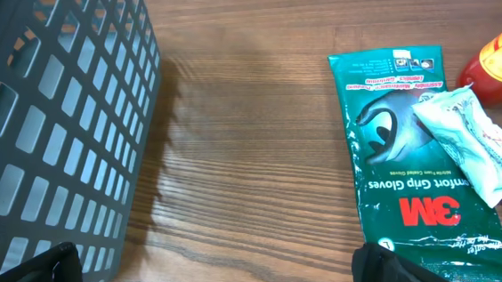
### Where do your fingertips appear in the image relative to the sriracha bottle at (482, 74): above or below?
below

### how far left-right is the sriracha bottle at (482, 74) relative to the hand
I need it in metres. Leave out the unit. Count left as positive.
-0.294

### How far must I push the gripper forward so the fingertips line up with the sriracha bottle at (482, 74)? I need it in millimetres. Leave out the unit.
260

